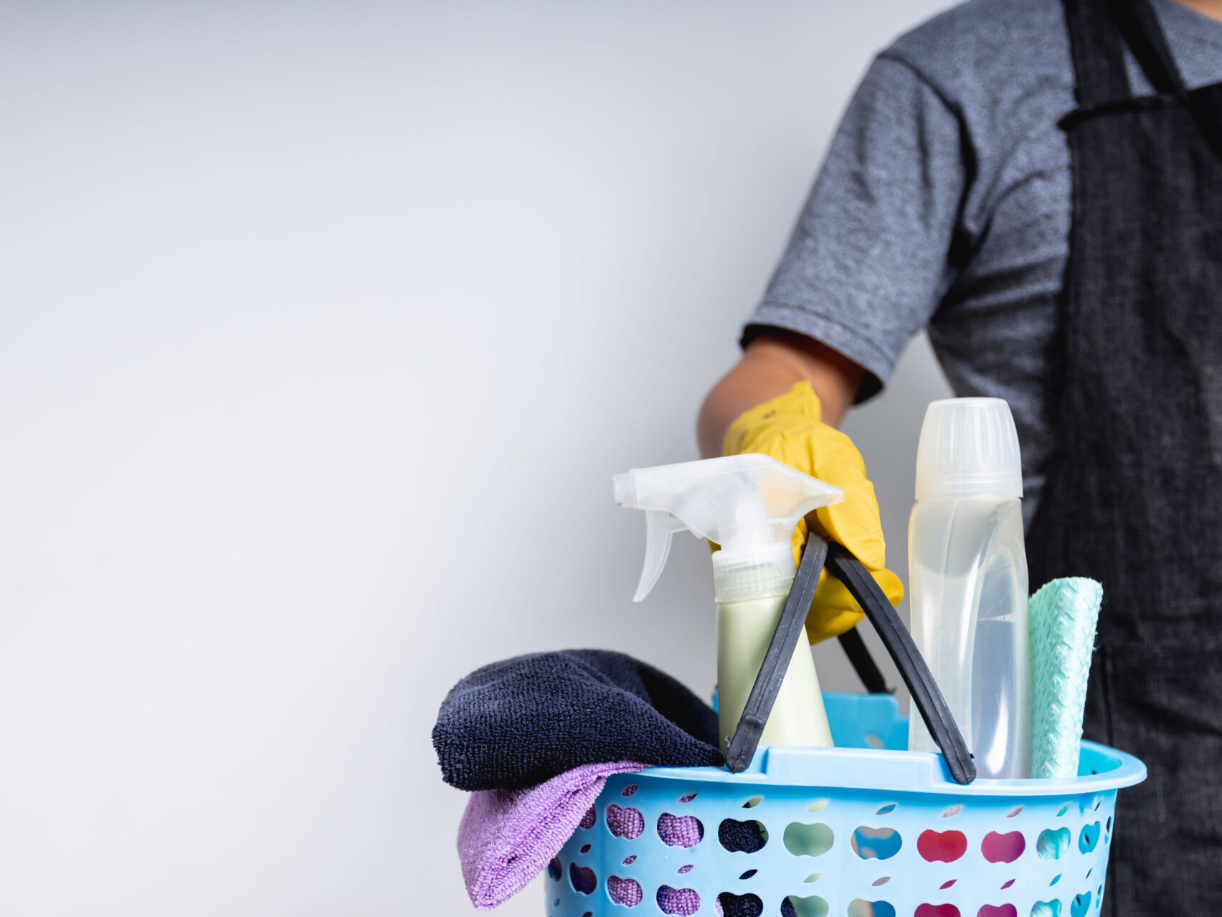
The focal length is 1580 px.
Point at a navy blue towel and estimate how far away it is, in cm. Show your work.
Location: (567, 720)
Endpoints: (435, 727), (714, 713)
Size in pixels = √((714 − 435)² + (727 − 713)²) = 279 px
Actual size ≈ 12.5 cm
Distance from the camera = focal length × actual size / size in pixels = 1580 × 12.5 / 279 = 70.8 cm
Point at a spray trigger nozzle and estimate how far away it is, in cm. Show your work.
Location: (726, 516)
Endpoints: (615, 501), (841, 500)
Size in pixels = √((841 − 615)² + (501 − 500)²) = 226 px
Actual size ≈ 10.9 cm
Distance from the camera = focal length × actual size / size in pixels = 1580 × 10.9 / 226 = 76.2 cm
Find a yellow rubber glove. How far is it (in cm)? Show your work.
Location: (837, 522)
Endpoints: (780, 395), (861, 618)
Size in pixels = √((861 − 780)² + (618 − 395)²) = 237 px
Actual size ≈ 12.1 cm
Distance from the camera = focal length × actual size / size in pixels = 1580 × 12.1 / 237 = 80.7 cm
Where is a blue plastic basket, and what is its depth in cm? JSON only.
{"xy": [837, 915], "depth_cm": 72.8}
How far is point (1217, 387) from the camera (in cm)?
108.9
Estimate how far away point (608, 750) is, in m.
0.704
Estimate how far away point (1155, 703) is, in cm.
108.5
